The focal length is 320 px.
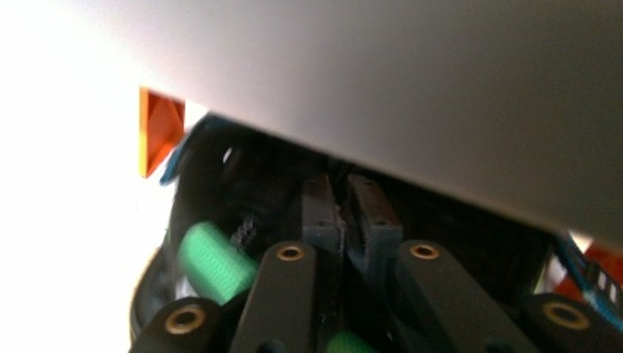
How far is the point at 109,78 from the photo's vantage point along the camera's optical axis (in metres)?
0.267

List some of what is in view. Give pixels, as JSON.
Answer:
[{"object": "white shelf underside", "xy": [410, 94]}]

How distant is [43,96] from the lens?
26.0 centimetres

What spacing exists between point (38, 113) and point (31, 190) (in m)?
0.074

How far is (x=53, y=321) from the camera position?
16.9cm

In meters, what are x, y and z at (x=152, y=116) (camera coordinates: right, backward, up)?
(-0.093, -0.186, 0.035)

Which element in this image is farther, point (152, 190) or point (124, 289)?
point (152, 190)

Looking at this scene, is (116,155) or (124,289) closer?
(124,289)

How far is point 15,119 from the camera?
247mm

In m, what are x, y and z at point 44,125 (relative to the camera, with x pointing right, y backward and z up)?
(-0.204, -0.243, 0.039)

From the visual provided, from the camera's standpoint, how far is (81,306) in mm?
173

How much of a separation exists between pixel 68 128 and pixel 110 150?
0.046 metres

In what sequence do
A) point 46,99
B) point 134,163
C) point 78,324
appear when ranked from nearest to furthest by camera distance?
point 78,324, point 134,163, point 46,99

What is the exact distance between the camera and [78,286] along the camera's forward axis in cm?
17.8

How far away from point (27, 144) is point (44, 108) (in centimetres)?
3.7

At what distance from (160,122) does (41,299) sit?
11.7 cm

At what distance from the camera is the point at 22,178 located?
0.218 m

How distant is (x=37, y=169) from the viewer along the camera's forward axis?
0.726ft
